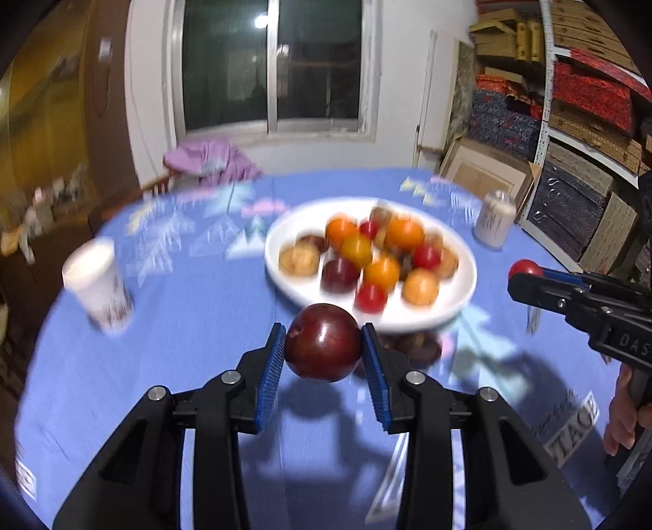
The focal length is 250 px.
Estimate the camera's range to the surface at column 394, row 259. [millimetres] Leave out the unit.
275
For this photo, is the surface at column 284, row 471 or the surface at column 517, row 192 closer to the camera?
surface at column 284, row 471
Judging from the image, how far is the surface at column 394, row 259 from the surface at column 284, row 471 (millimetres)? Leave out the unit.
235
